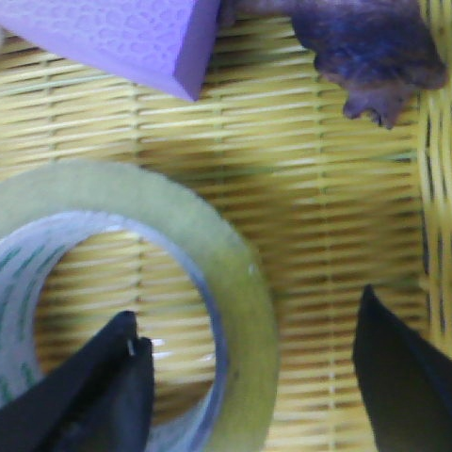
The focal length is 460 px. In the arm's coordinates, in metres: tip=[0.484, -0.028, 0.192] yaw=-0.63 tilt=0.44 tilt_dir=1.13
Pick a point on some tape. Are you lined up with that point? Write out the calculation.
Tape: pixel (4, 242)
Going straight down, the gripper lands at: (256, 333)
Gap right in the picture ≈ -0.072 m
Gap up in the picture ≈ 0.027 m
Picture right, in the arm's axes = (cos(yaw), sin(yaw)) = (cos(-0.63), sin(-0.63)) = (0.808, -0.589)
Picture up, in the arm's axes = (-sin(yaw), cos(yaw)) = (0.589, 0.808)
Move = gap right * picture right + gap up * picture up = -0.072 * (0.808, -0.589) + 0.027 * (0.589, 0.808) = (-0.042, 0.064) m
New position = tip + move = (0.484, -0.028) + (-0.042, 0.064) = (0.442, 0.036) m
Distance to move = sqrt((-0.042)^2 + 0.064^2) = 0.077 m
Lined up (within 0.02 m)? 0.077 >= 0.02, so no
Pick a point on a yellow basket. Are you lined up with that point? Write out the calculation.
Yellow basket: pixel (339, 200)
Going straight down, the gripper lands at: (256, 333)
Gap right in the picture ≈ 0.030 m
Gap up in the picture ≈ 0.043 m
Picture right, in the arm's axes = (cos(yaw), sin(yaw)) = (cos(-0.63), sin(-0.63)) = (0.808, -0.589)
Picture up, in the arm's axes = (-sin(yaw), cos(yaw)) = (0.589, 0.808)
Move = gap right * picture right + gap up * picture up = 0.030 * (0.808, -0.589) + 0.043 * (0.589, 0.808) = (0.050, 0.017) m
New position = tip + move = (0.484, -0.028) + (0.050, 0.017) = (0.534, -0.011) m
Distance to move = sqrt(0.050^2 + 0.017^2) = 0.053 m
Lined up (within 0.02 m)? 0.053 >= 0.02, so no
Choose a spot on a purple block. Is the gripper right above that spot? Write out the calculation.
Purple block: pixel (154, 42)
Going straight down, the gripper lands at: (256, 333)
Gap right in the picture ≈ -0.024 m
Gap up in the picture ≈ 0.078 m
Picture right, in the arm's axes = (cos(yaw), sin(yaw)) = (cos(-0.63), sin(-0.63)) = (0.808, -0.589)
Picture up, in the arm's axes = (-sin(yaw), cos(yaw)) = (0.589, 0.808)
Move = gap right * picture right + gap up * picture up = -0.024 * (0.808, -0.589) + 0.078 * (0.589, 0.808) = (0.027, 0.077) m
New position = tip + move = (0.484, -0.028) + (0.027, 0.077) = (0.511, 0.049) m
Distance to move = sqrt(0.027^2 + 0.077^2) = 0.082 m
Lined up (within 0.02 m)? 0.082 >= 0.02, so no
